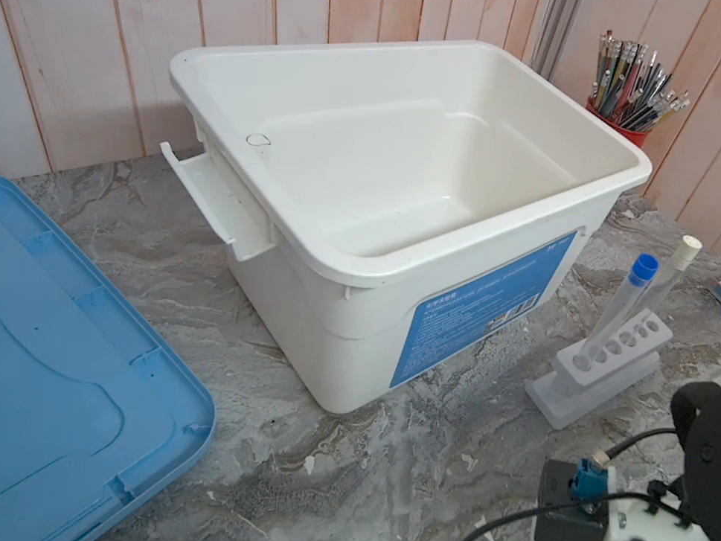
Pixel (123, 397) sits 38.9 centimeters from the camera.
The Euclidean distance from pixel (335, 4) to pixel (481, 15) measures 24.8 centimeters.
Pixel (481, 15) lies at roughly 72.9 centimeters from the camera.
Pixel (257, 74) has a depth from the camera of 41.4 centimeters.
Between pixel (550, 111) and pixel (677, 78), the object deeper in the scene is pixel (677, 78).
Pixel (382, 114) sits 49.4 centimeters from the camera.
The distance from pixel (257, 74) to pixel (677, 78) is 62.1 centimeters.
